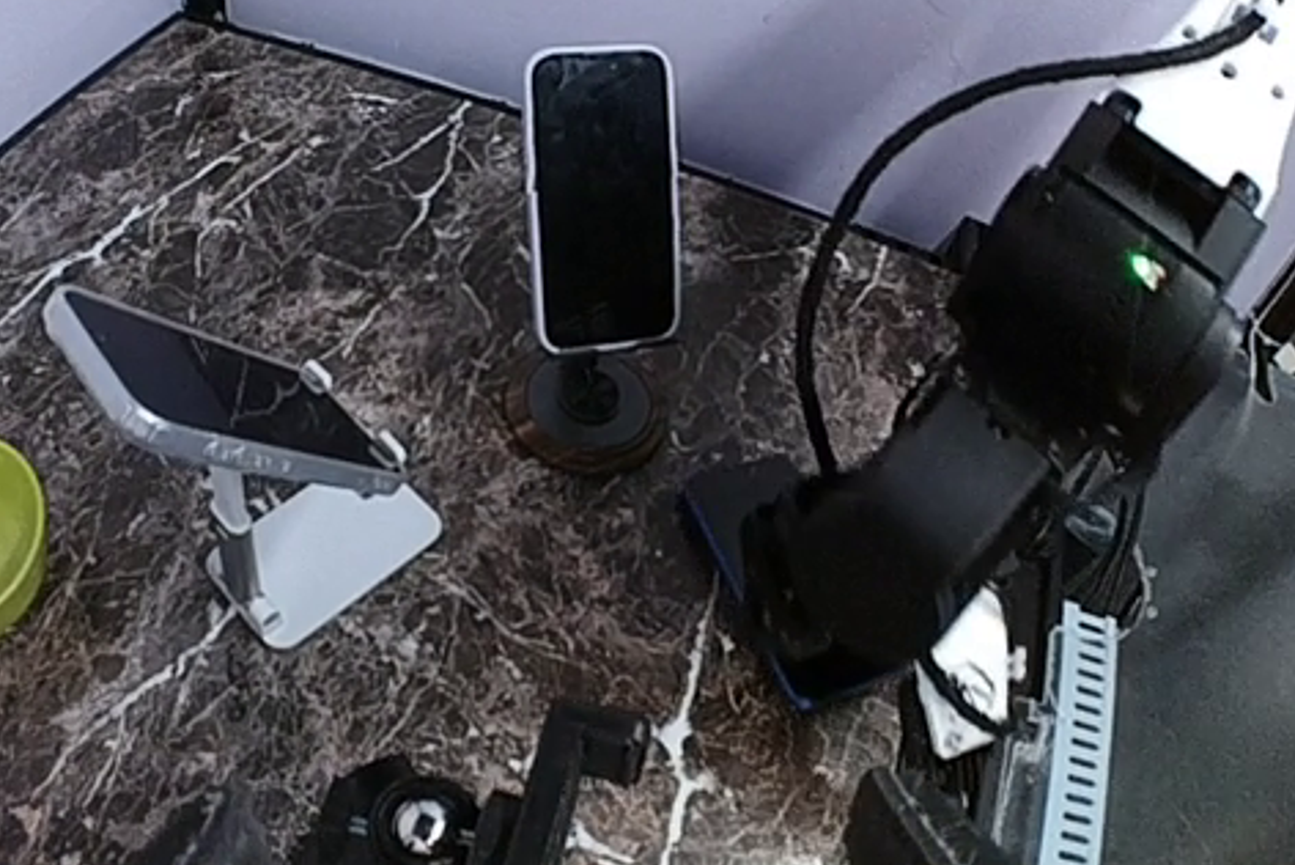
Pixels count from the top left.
**Is the phone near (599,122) less wide than 15 centimeters?
A) Yes
B) No**
A

**Horizontally in the photo, is the path from the white stand near (294,564) to the phone to the right or to the left?
A) right
B) left**
A

**Looking at the picture, is the phone down or up from the clamp stand near (580,410)? Just say which.
A) down
B) up**
B

**The clamp stand near (580,410): which way does the white stand near (294,564) have to move to get there, right or left?
A) right
B) left**
A

**Pick down or up: on screen, which way is the clamp stand near (580,410) from the white stand near (294,564)?
A) up
B) down**
A

